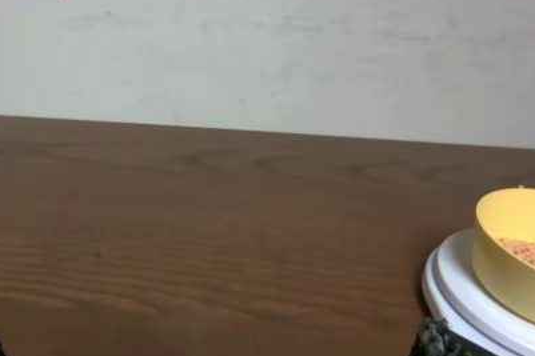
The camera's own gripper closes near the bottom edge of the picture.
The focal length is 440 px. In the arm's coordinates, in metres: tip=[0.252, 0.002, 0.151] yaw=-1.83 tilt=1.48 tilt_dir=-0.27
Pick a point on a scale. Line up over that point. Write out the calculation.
Scale: pixel (474, 306)
Spot straight below the gripper: below the picture
Gap right in the picture ≈ 0.188 m
Gap up in the picture ≈ 0.148 m
Picture right, in the arm's axes = (cos(yaw), sin(yaw)) = (cos(-1.83), sin(-1.83)) = (-0.256, -0.967)
Picture up, in the arm's axes = (-sin(yaw), cos(yaw)) = (0.967, -0.256)
Move = gap right × picture right + gap up × picture up = 0.188 × (-0.256, -0.967) + 0.148 × (0.967, -0.256) = (0.095, -0.220) m
New position = tip + move = (0.252, 0.002) + (0.095, -0.220) = (0.347, -0.218) m
Distance to move = √(0.095² + (-0.220)²) = 0.240 m
Lined up already (within 0.02 m)? 0.240 ≥ 0.02, so no
